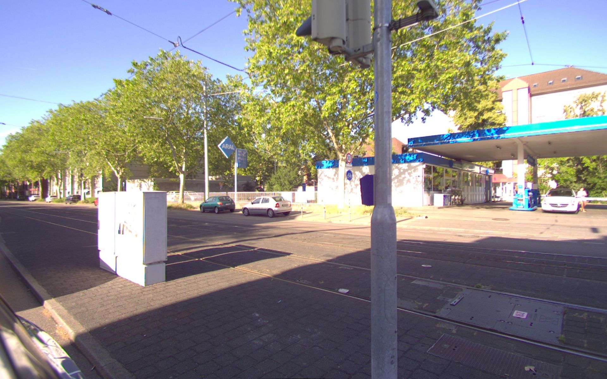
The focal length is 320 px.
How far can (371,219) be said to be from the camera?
17757 mm

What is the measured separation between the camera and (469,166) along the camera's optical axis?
32405mm

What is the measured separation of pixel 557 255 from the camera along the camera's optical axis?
22.0 ft

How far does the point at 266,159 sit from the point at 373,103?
56.0m

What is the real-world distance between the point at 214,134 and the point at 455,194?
22607 millimetres

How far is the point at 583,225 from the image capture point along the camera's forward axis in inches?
514

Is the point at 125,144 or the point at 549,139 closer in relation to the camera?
the point at 549,139

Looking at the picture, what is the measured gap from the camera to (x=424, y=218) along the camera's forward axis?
57.1 ft

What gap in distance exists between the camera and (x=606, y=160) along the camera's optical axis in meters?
36.3

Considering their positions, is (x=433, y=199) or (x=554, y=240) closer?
(x=554, y=240)

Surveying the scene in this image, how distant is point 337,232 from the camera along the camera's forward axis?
11.4 m

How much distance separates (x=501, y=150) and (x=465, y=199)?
472 centimetres

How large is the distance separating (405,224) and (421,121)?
8344 millimetres

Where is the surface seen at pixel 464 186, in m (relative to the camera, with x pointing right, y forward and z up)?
(16.38, 31.24, 0.16)

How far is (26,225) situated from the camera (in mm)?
15254

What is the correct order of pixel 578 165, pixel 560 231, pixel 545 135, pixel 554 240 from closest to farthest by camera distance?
1. pixel 554 240
2. pixel 560 231
3. pixel 545 135
4. pixel 578 165

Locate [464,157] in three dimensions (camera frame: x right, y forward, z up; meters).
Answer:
(15.90, 30.34, 2.88)

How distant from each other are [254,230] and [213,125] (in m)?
29.2

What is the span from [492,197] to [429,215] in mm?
28900

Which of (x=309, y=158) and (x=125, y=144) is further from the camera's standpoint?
(x=309, y=158)

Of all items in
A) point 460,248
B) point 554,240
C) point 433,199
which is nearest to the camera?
point 460,248

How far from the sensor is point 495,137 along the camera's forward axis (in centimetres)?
1954

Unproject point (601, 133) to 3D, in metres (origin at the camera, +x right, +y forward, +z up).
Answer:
(17.66, 18.38, 3.12)
